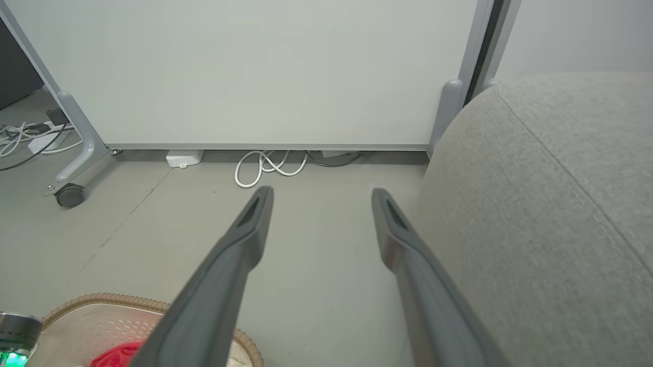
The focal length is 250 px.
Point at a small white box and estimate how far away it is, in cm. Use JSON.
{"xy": [183, 159], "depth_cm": 73.9}
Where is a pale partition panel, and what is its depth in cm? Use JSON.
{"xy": [265, 71], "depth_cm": 54.2}
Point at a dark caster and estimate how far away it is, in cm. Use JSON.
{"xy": [70, 195], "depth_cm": 62.9}
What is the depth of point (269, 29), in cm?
48.5
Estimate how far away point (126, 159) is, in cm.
79.8
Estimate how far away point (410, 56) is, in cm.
49.5
